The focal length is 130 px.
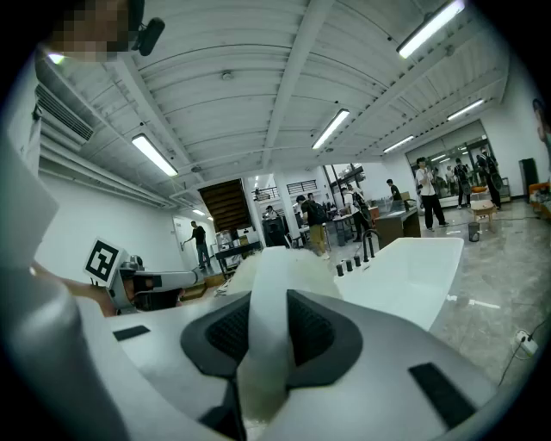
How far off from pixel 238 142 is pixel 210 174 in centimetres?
125.4

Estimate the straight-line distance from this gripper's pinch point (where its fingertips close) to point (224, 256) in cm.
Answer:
277.8

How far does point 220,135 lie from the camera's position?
1944 millimetres

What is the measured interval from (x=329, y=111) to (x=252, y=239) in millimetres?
3074

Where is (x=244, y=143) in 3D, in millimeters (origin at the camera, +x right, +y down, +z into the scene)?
(-639, -1663, 2363)

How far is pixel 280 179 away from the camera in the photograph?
3481mm

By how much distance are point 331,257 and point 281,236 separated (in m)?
1.269

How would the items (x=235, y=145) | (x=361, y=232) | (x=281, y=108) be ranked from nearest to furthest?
1. (x=281, y=108)
2. (x=235, y=145)
3. (x=361, y=232)

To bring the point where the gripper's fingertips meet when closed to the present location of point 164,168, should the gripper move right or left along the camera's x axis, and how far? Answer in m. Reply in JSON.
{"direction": "left", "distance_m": 1.821}

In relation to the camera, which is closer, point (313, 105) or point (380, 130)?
point (313, 105)

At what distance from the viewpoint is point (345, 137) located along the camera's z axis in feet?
8.438

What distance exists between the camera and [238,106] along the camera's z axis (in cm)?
146.5

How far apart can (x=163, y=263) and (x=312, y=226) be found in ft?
12.723

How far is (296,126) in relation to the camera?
7.237 feet

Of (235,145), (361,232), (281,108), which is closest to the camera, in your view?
(281,108)

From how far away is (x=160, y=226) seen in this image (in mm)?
2939

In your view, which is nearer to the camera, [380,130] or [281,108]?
[281,108]

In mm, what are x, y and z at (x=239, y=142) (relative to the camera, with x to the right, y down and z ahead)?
(-711, -1645, 2296)

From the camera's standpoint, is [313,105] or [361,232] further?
[361,232]

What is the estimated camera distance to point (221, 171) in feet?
10.205

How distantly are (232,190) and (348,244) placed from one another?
382.2 centimetres

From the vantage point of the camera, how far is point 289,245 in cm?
275.5

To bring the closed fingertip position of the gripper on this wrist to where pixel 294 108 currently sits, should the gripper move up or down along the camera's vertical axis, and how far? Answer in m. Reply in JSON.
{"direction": "up", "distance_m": 2.004}

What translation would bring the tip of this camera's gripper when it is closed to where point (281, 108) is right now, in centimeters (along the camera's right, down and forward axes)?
(9.0, -177.2, 144.5)

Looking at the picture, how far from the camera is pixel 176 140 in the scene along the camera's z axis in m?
1.526

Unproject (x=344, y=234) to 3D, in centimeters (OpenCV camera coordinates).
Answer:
(204.3, 28.8, 356.6)

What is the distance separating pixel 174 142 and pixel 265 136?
1669 mm
